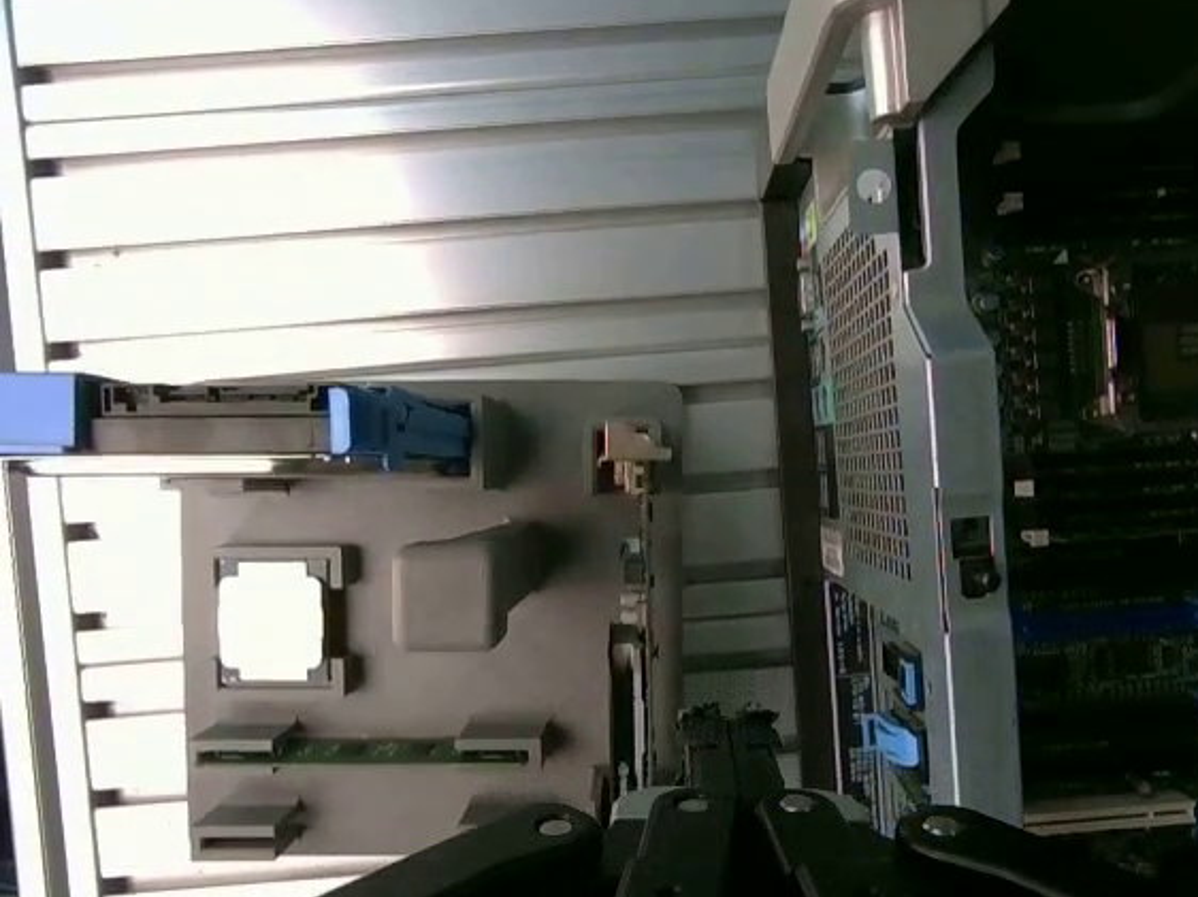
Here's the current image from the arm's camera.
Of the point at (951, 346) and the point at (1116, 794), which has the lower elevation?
point at (1116, 794)

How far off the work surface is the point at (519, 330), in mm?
0

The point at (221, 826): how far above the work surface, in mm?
29

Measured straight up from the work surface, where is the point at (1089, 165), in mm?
20

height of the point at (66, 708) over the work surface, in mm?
0

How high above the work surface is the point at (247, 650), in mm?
21

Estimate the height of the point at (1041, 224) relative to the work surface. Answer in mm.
19

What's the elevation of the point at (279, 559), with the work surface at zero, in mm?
18

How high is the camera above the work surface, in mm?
368

